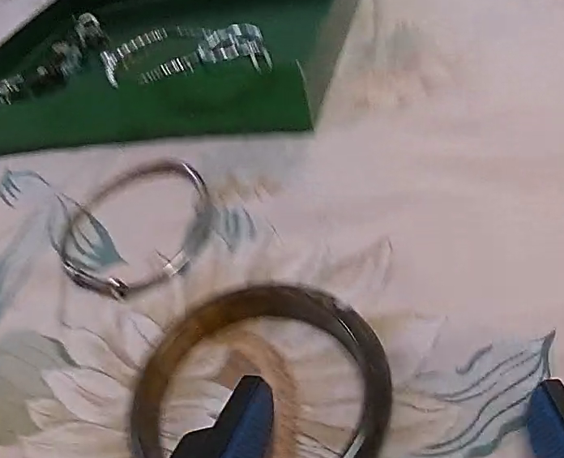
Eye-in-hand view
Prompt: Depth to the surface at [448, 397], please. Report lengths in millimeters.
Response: 120 millimeters

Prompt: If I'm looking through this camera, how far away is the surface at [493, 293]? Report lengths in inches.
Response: 5.4 inches

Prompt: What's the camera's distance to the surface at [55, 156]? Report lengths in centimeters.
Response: 25.4 centimeters

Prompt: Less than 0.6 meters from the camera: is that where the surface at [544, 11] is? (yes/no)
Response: yes

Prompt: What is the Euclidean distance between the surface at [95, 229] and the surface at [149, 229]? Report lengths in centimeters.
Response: 2.9 centimeters

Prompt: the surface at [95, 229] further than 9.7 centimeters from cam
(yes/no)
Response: yes

